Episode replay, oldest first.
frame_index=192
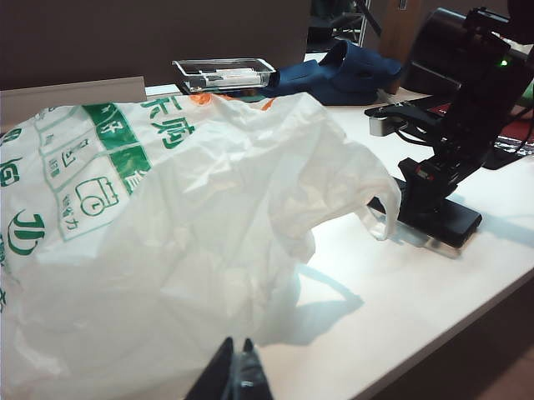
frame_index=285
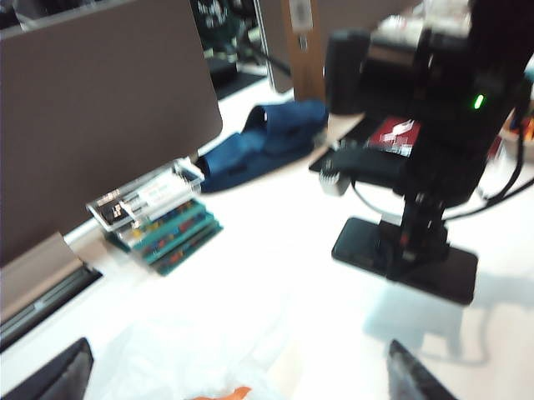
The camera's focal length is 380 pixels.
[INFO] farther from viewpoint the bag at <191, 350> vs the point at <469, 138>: the bag at <191, 350>
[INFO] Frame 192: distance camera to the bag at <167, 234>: 0.221 meters
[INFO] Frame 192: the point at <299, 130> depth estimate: 0.230 meters
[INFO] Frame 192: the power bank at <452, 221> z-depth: 0.445 meters
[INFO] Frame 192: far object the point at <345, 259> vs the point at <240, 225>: the point at <345, 259>
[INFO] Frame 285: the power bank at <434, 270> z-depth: 0.370 meters
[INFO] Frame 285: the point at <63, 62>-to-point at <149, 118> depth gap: 0.140 meters
